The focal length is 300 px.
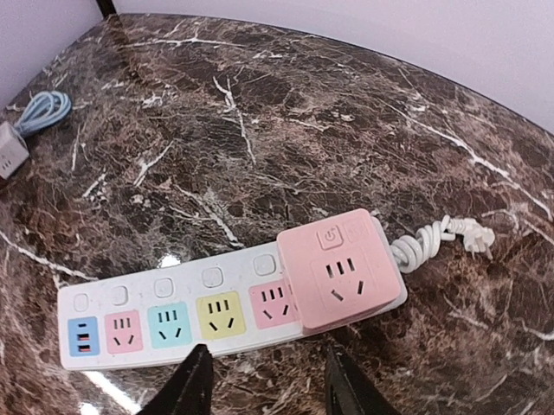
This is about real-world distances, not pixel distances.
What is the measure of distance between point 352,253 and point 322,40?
394 mm

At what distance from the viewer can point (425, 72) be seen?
1.240ft

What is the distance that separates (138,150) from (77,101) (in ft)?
0.659

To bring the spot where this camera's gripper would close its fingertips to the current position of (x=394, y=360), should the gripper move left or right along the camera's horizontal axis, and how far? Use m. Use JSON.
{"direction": "right", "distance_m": 0.104}

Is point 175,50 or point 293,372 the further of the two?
point 175,50

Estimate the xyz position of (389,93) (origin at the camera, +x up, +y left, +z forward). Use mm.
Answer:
(153, -160, 354)

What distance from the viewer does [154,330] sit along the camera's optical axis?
0.205 m

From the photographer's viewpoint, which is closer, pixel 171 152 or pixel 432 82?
pixel 171 152

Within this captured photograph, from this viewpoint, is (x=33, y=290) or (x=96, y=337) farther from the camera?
(x=33, y=290)

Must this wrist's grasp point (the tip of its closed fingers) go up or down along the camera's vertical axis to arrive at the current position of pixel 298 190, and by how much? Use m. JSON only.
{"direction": "up", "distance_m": 0.069}

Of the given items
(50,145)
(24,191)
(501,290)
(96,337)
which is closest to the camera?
(96,337)

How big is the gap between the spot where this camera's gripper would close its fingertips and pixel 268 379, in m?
0.146

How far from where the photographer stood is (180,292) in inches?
8.64

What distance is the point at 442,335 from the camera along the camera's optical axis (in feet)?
0.706

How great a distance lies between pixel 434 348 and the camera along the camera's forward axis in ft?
0.691

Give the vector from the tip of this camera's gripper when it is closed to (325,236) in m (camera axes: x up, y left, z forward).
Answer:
(0.036, -0.032, 0.075)

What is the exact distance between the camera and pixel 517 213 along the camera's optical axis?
26.3cm

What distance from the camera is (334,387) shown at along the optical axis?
80 mm

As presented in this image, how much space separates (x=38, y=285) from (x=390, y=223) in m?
0.382

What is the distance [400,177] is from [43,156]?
0.475 m

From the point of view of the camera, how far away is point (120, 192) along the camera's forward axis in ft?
0.997

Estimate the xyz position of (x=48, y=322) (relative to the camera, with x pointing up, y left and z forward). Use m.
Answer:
(-0.119, 0.230, 0.236)

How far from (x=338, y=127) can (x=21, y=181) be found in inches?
17.57

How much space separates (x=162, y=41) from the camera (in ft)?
1.496

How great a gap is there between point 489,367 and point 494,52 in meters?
0.419

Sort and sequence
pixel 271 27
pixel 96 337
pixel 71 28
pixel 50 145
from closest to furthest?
1. pixel 96 337
2. pixel 50 145
3. pixel 271 27
4. pixel 71 28

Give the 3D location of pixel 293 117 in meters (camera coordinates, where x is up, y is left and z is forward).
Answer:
(0.108, -0.028, 0.339)
